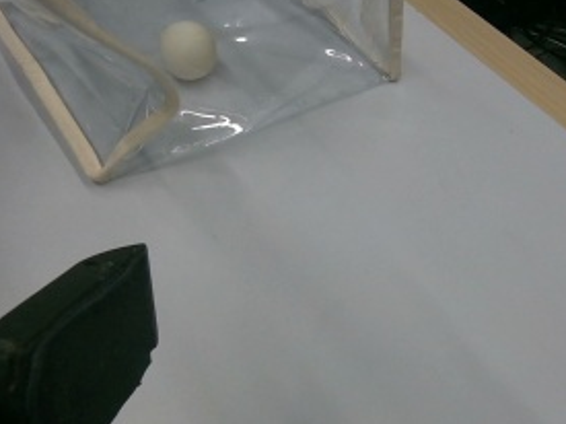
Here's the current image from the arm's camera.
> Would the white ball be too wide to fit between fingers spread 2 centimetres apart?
yes
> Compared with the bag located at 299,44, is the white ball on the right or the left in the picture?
left
